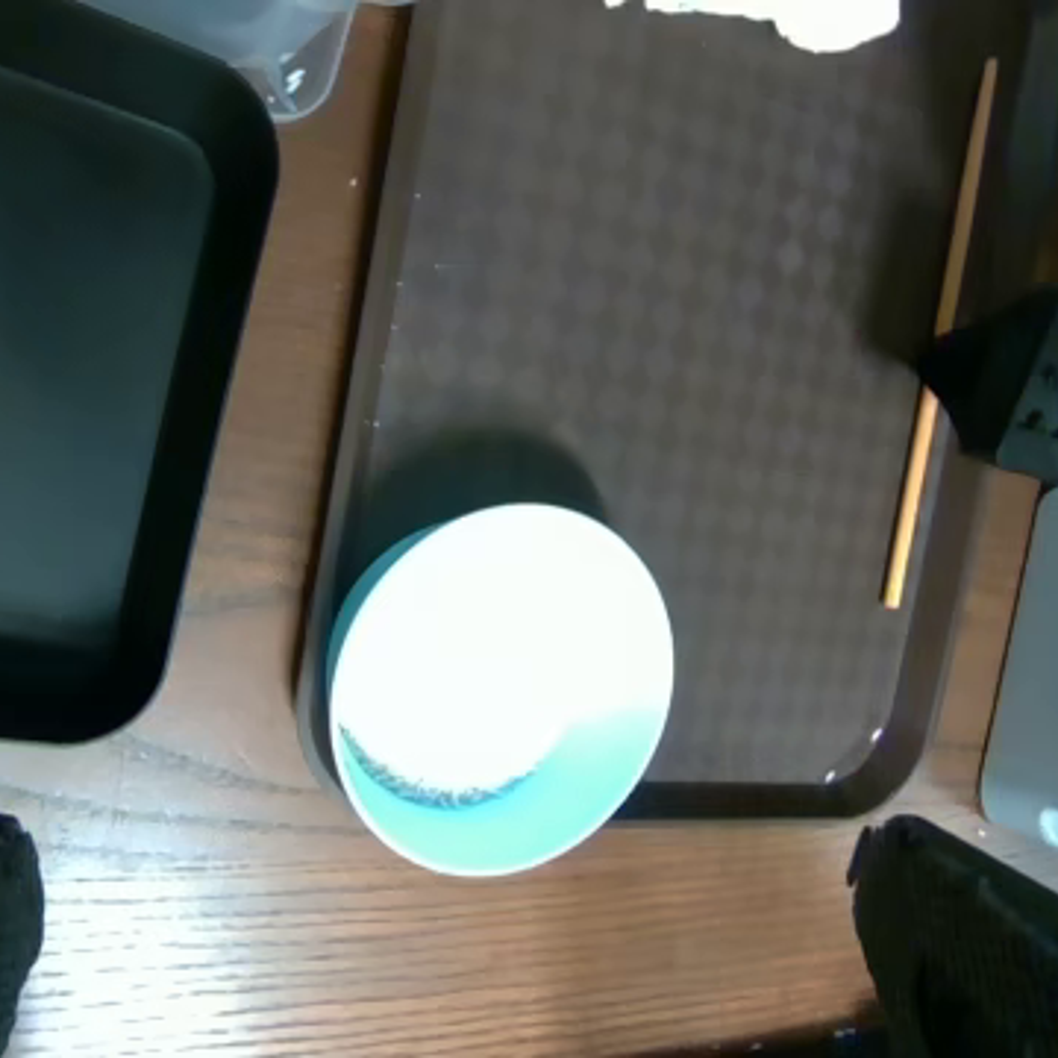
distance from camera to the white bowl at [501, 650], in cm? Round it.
33

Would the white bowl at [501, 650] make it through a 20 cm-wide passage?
yes

